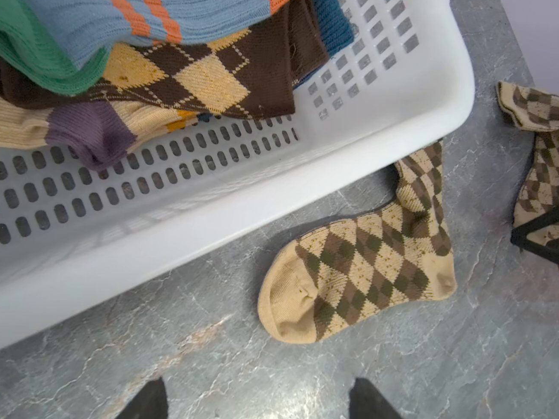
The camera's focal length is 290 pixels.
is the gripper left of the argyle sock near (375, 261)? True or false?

true

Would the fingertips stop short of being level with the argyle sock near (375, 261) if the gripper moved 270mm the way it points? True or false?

false

